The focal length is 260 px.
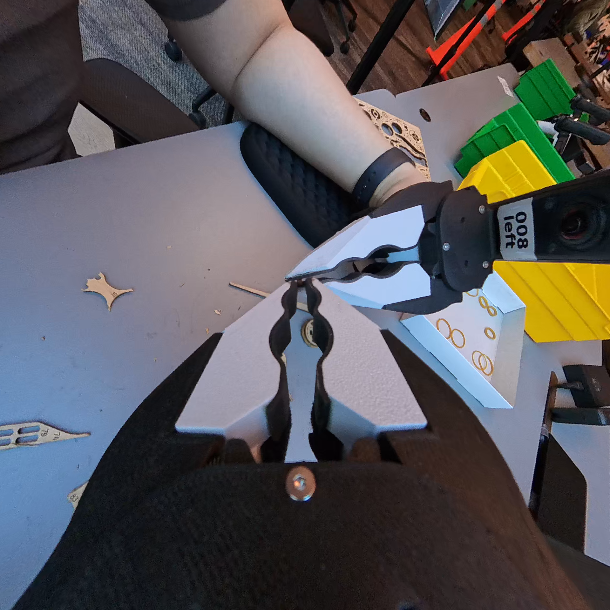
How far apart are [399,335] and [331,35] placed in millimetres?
2596

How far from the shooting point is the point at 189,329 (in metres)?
0.20

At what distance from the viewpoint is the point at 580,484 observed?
0.38 m

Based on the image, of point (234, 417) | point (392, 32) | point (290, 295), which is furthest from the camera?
point (392, 32)

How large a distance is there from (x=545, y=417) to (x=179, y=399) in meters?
0.53

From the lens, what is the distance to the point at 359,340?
3.61 inches

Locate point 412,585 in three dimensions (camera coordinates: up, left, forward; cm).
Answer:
(-4.2, -1.6, 3.9)

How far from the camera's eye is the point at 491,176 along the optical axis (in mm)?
477

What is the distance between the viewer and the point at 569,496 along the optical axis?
0.35 m

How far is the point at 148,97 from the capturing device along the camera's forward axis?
1.227 feet

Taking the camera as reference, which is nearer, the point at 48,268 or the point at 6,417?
the point at 6,417

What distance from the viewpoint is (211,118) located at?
3.949 feet

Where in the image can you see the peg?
(299,281)

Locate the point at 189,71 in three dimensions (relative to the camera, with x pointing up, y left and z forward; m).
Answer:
(1.115, 0.552, 1.221)

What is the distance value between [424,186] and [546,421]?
44.3cm

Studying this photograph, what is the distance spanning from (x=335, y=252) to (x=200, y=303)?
0.13 m

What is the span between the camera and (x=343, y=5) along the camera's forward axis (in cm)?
212.2

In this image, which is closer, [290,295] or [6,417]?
[290,295]
